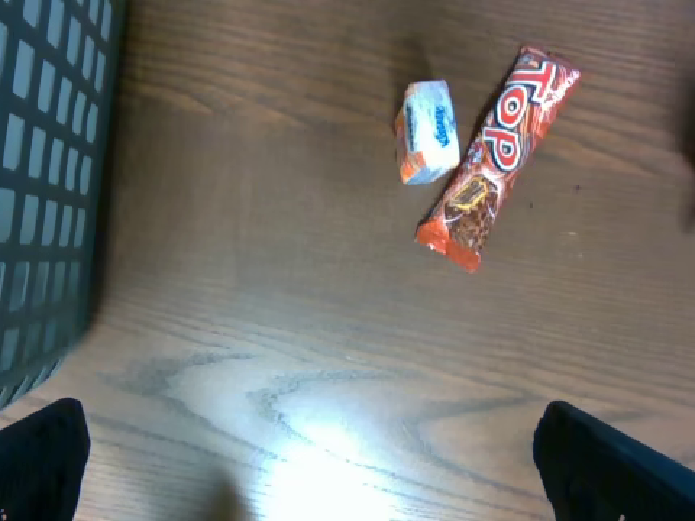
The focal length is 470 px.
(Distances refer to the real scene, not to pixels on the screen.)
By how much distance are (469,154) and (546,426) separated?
0.286m

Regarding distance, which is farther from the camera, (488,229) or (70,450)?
(488,229)

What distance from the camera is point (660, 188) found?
377mm

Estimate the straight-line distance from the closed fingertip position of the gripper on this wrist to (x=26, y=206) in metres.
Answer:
0.221

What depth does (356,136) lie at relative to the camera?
1.202 feet

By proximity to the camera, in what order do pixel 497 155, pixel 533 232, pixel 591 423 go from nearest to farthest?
pixel 591 423, pixel 497 155, pixel 533 232

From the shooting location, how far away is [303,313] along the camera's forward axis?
1.189 ft

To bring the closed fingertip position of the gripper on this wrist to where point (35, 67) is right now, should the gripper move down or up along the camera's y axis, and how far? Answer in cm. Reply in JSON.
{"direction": "up", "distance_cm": 13.1}

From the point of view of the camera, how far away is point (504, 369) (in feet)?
1.210

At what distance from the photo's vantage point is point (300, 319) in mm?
362

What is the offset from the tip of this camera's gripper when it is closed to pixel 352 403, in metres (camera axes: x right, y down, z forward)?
(0.012, 0.076, 0.268)

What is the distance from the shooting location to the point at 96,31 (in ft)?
0.953

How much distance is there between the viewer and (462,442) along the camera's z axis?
0.366 metres

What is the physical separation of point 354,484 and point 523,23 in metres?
0.379

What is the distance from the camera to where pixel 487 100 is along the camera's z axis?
37.2cm

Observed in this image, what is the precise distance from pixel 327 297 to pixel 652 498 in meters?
0.302

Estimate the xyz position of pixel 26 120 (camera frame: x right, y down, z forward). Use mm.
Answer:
(-160, -70, 221)

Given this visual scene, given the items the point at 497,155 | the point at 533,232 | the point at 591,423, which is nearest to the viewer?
the point at 591,423

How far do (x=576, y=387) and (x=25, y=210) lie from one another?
390 millimetres

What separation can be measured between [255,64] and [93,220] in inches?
6.80

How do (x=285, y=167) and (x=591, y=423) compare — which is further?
(x=285, y=167)

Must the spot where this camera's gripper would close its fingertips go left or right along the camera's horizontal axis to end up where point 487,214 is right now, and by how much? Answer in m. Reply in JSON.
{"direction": "right", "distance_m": 0.108}

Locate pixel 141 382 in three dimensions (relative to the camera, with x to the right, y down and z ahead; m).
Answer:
(-0.162, 0.096, 0.355)

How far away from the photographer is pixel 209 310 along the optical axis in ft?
1.177

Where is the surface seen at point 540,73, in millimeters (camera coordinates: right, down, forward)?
(140, -136, 353)

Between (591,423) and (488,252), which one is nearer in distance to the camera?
(591,423)

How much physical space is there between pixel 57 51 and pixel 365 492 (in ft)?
1.181
